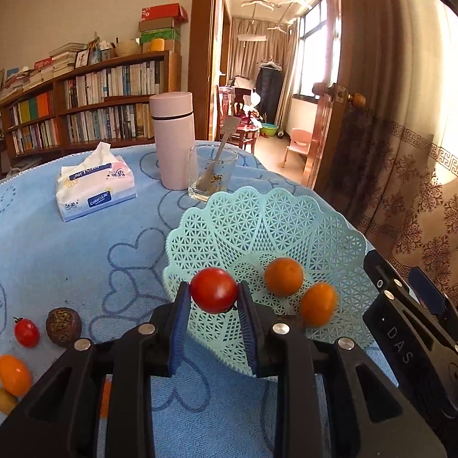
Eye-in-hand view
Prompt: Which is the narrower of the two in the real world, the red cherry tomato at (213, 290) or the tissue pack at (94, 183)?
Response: red cherry tomato

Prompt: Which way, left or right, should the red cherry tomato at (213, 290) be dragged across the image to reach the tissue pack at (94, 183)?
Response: left

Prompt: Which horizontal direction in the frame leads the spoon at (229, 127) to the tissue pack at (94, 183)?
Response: left

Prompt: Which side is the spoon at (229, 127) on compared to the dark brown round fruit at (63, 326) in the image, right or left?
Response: right

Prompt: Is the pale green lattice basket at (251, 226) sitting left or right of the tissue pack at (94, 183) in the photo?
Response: right

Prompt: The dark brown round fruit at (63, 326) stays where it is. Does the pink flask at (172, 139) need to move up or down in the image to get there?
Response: down

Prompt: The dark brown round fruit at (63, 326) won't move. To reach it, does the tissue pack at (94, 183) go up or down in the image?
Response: down

